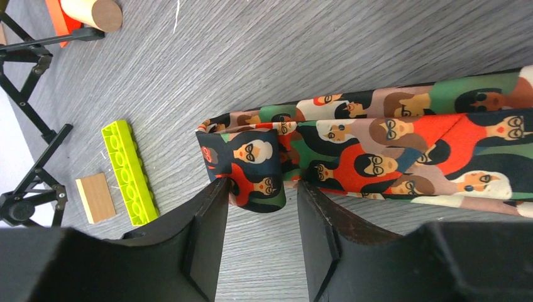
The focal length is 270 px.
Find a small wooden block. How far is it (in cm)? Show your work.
Location: (93, 188)
Opposite edges: (89, 176), (102, 219)
Apparent size = √((102 − 89)² + (219 − 176)²) = 45 px
Physical size ≈ 4.9 cm
Depth = focal length × physical size ÷ apparent size = 270 × 4.9 ÷ 45 = 29.4 cm
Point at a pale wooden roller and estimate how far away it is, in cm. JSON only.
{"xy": [98, 12], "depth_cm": 20.4}
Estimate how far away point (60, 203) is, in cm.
35.6
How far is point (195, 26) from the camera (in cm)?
17.6
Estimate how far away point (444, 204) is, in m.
0.109
